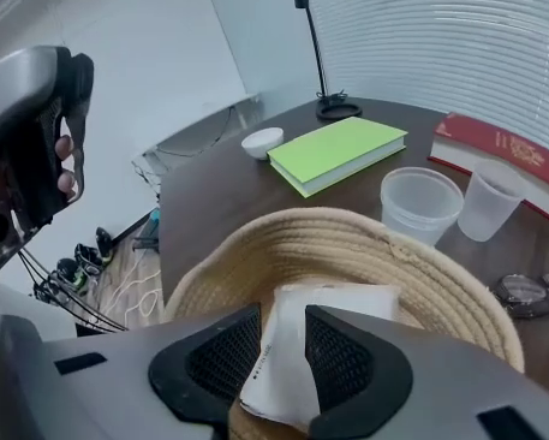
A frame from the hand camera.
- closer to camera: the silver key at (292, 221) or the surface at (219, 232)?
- can't see any silver key
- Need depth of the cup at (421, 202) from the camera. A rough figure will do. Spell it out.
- fourteen centimetres
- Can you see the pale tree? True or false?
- false
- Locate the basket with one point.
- (290, 227)
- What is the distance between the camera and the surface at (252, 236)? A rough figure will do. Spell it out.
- fourteen centimetres
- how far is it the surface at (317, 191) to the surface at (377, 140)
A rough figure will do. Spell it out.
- fifteen centimetres
